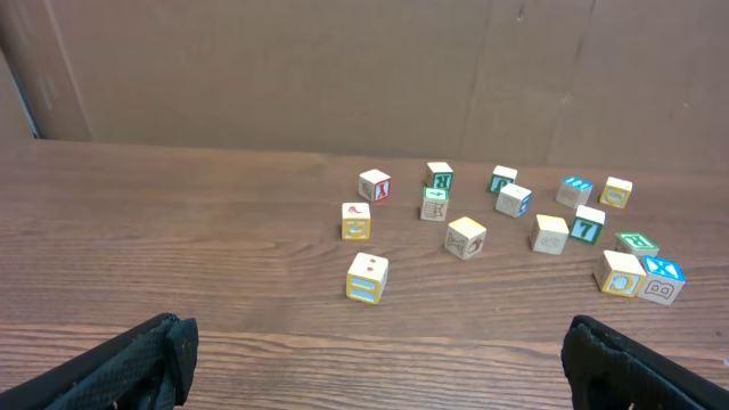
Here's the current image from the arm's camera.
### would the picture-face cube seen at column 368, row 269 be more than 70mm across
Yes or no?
no

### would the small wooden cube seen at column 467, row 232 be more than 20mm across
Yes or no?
yes

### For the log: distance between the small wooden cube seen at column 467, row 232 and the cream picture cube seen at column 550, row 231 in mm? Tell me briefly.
Somewhere around 94mm.

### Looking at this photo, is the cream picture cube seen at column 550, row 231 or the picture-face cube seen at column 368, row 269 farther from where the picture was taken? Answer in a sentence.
I'd go with the cream picture cube.

